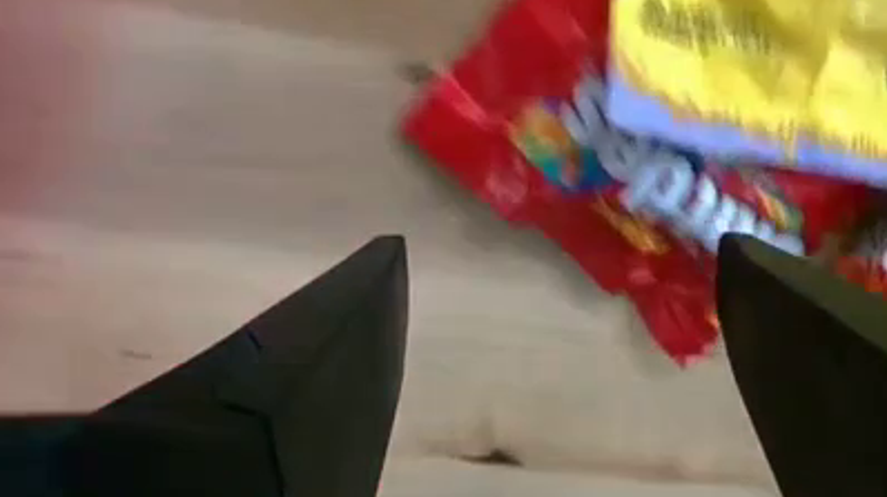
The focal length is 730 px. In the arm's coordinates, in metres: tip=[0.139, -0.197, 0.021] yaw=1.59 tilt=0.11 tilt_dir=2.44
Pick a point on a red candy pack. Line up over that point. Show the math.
Red candy pack: at (636, 203)
Spot straight below the gripper: (548, 198)
Gap right in the image ≈ 0.015 m
Gap up in the image ≈ 0.001 m
Image right, in the arm's axes = (cos(yaw), sin(yaw)) = (cos(1.59), sin(1.59)) = (-0.019, 1.000)
Image up, in the arm's axes = (-sin(yaw), cos(yaw)) = (-1.000, -0.019)
Move = gap right × image right + gap up × image up = 0.015 × (-0.019, 1.000) + 0.001 × (-1.000, -0.019) = (-0.001, 0.015) m
New position = tip + move = (0.139, -0.197) + (-0.001, 0.015) = (0.138, -0.182) m
Distance to move = √((-0.001)² + 0.015²) = 0.015 m
Lined up already (within 0.02 m)? 0.015 < 0.02, so yes
